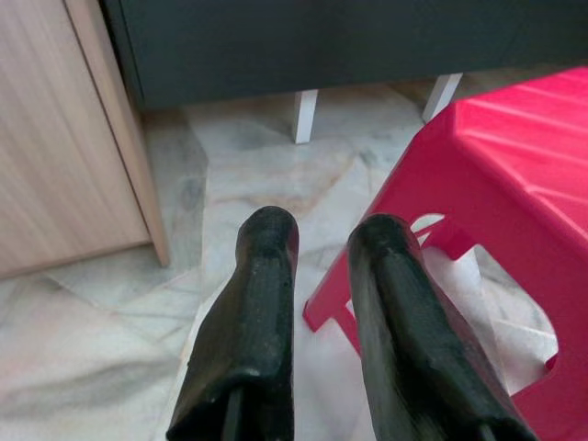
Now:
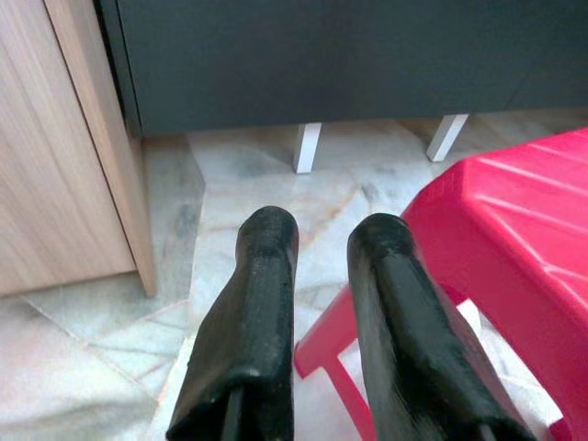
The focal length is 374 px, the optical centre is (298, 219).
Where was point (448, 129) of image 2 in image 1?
[443, 89]
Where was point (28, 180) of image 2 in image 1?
[47, 152]
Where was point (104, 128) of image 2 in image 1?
[115, 97]
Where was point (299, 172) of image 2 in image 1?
[298, 142]
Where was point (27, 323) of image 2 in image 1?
[51, 296]
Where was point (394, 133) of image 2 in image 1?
[389, 99]
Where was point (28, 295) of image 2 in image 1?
[49, 270]
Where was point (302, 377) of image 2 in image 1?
[313, 330]
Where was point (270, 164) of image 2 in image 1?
[269, 136]
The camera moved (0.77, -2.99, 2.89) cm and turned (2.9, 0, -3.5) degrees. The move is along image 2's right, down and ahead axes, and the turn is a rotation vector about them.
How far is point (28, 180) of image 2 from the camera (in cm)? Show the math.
Match in image 1: (47, 152)
Lens distortion: small
Without the rotation = (47, 152) rotated by (-2.9, 0, 3.5) degrees = (53, 156)
Disparity in x = 53 - 28 = 25 px
Pixels from centre = 53 - 298 = -245 px
Depth = (focal length * move right - pixels from centre * move ahead) / disparity = (374 * 0.77 - (-245) * 2.89) / 25 = (287.98 - (-708.05)) / 25 = 996.03 / 25 = 39.8 cm
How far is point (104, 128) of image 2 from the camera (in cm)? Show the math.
Match in image 1: (115, 97)
Lens distortion: small
Without the rotation = (115, 97) rotated by (-2.9, 0, 3.5) degrees = (125, 107)
Disparity in x = 125 - 104 = 21 px
Pixels from centre = 125 - 298 = -173 px
Depth = (focal length * move right - pixels from centre * move ahead) / disparity = (374 * 0.77 - (-173) * 2.89) / 21 = (287.98 - (-499.97)) / 21 = 787.95 / 21 = 37.5 cm
